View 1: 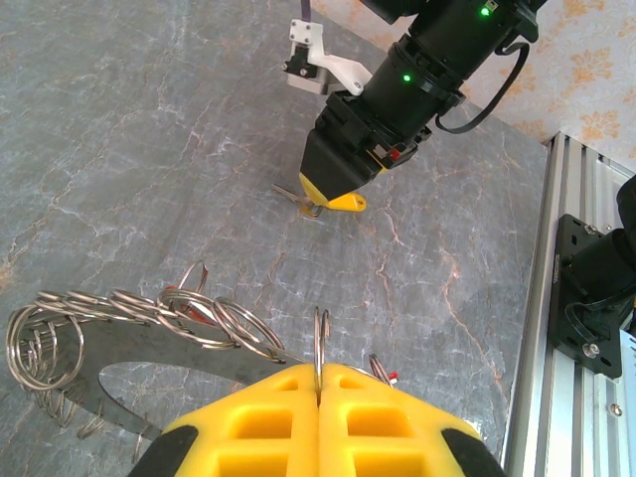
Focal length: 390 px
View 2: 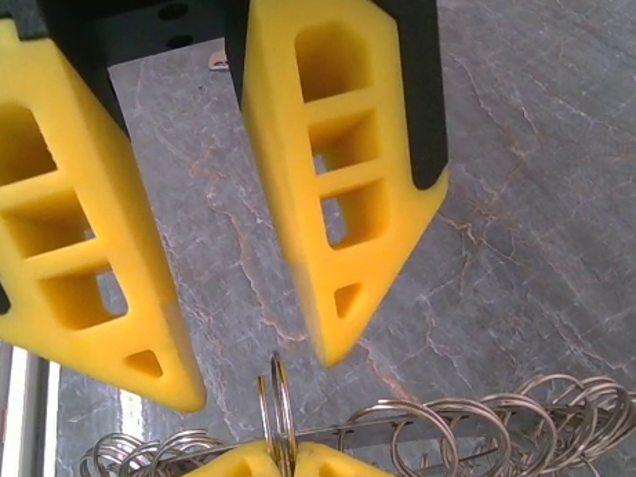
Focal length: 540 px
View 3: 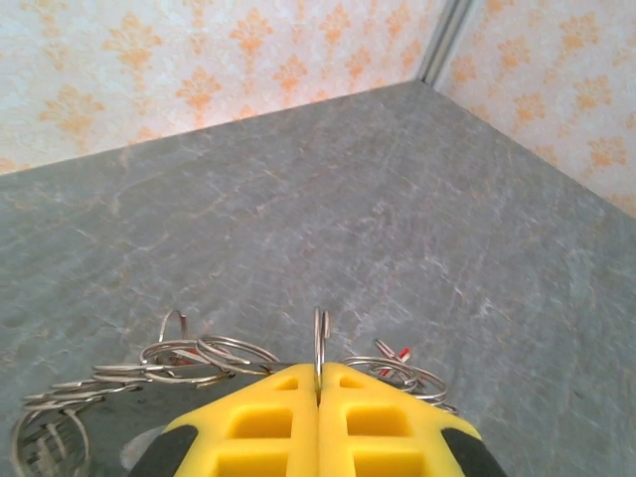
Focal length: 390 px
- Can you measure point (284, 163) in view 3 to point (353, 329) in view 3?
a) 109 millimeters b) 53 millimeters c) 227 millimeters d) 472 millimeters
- c
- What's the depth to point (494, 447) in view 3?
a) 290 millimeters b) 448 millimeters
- a
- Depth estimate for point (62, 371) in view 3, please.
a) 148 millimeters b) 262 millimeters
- b
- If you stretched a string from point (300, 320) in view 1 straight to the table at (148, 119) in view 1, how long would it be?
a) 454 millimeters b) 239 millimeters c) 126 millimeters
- b
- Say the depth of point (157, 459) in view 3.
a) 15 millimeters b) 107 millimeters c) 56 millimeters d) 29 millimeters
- c
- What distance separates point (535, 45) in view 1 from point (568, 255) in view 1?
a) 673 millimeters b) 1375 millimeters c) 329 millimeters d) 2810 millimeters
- c
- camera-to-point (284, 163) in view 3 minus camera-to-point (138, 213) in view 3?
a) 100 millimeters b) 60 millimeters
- a
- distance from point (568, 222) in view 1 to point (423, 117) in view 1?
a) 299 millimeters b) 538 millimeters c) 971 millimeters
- a
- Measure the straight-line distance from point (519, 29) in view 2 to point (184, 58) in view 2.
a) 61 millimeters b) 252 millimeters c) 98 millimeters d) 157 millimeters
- b
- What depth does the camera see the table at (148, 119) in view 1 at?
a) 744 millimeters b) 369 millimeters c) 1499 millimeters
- b
